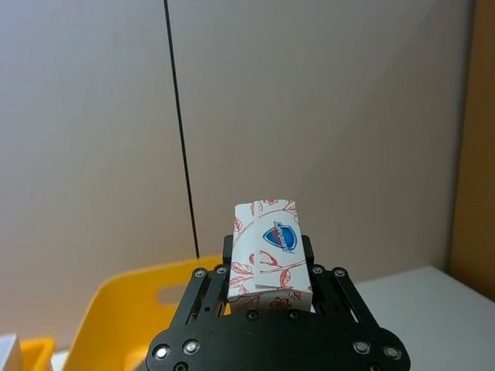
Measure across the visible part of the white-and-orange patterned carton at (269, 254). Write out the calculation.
True span ≈ 3.4 cm
Endpoints: (232, 255), (304, 254)
Span in the image = sqrt((304 - 232)^2 + (255 - 254)^2) = 72 px
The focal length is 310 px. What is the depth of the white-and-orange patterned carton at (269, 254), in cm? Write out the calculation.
Distance from the camera = focal length * true span / span in the image = 310 * 3.4 / 72 = 14.6 cm
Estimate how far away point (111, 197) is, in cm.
39.6
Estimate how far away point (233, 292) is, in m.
0.130
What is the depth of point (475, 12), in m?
0.449
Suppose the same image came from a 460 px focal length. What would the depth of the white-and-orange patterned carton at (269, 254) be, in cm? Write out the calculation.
Distance from the camera = focal length * true span / span in the image = 460 * 3.4 / 72 = 21.7 cm
